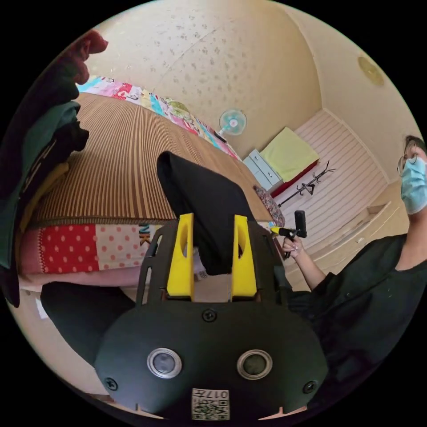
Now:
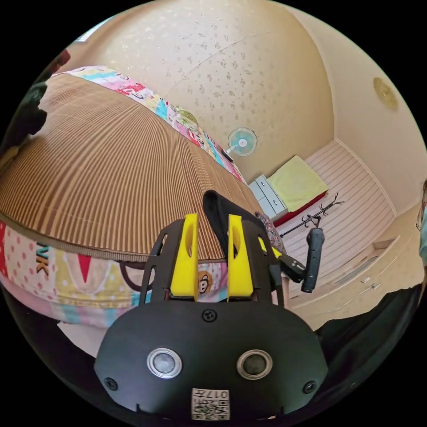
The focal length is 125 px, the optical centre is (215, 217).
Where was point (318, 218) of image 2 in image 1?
[312, 186]
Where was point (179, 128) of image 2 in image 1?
[175, 120]
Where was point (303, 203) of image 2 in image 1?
[296, 173]
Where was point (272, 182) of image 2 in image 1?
[265, 155]
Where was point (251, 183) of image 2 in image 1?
[245, 158]
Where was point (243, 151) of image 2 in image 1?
[235, 130]
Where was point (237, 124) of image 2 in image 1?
[226, 105]
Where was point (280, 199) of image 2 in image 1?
[274, 170]
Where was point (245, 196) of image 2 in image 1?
[242, 173]
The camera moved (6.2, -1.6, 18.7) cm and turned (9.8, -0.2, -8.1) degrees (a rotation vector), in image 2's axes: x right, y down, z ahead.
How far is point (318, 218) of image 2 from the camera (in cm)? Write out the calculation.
In image 1: (312, 186)
Lens distortion: too large to triangulate
Depth by eye ≈ 205.8 cm
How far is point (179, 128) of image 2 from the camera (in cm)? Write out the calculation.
In image 1: (175, 120)
Lens distortion: too large to triangulate
Depth by eye ≈ 86.8 cm
